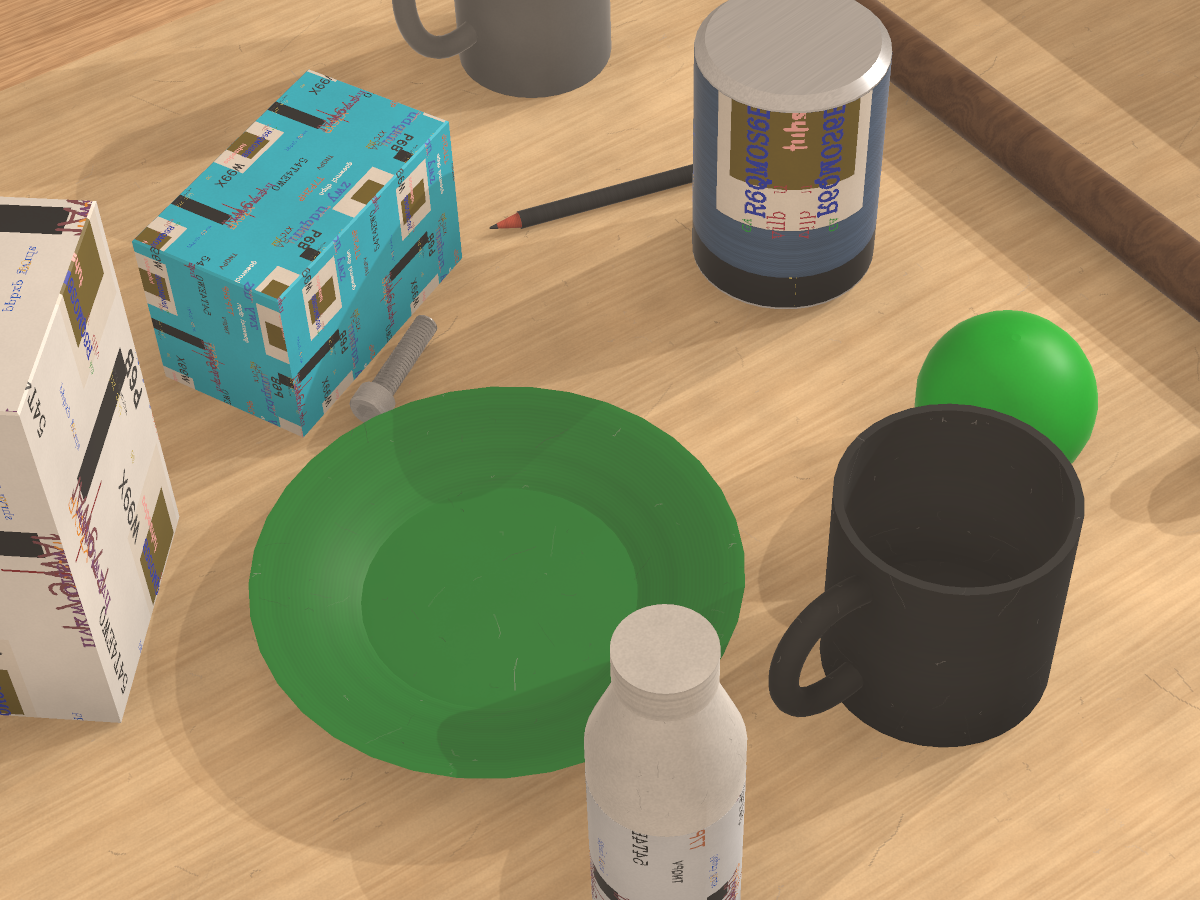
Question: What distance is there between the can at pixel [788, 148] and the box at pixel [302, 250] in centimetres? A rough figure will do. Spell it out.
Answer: Eighteen centimetres.

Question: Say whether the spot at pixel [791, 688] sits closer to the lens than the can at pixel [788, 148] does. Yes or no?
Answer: Yes.

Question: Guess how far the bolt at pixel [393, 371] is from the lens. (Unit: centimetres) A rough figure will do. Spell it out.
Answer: Eighty-five centimetres.

